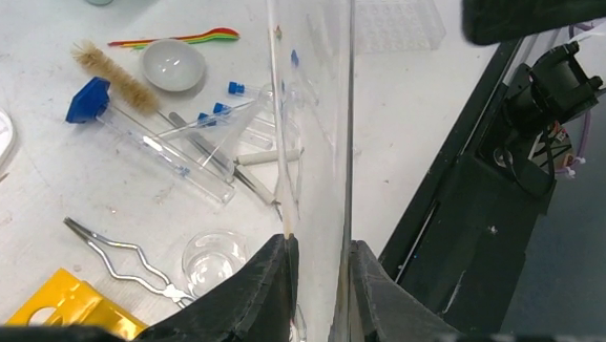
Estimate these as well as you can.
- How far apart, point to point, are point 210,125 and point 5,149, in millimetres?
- Around 190 millimetres.
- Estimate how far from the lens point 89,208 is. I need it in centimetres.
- Around 44.7 centimetres.
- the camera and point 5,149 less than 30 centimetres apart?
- No.
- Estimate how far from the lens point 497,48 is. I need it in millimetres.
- Around 683 millimetres.
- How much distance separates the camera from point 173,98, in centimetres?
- Around 51.4 centimetres.
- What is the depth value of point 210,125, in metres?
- Around 0.509 metres.
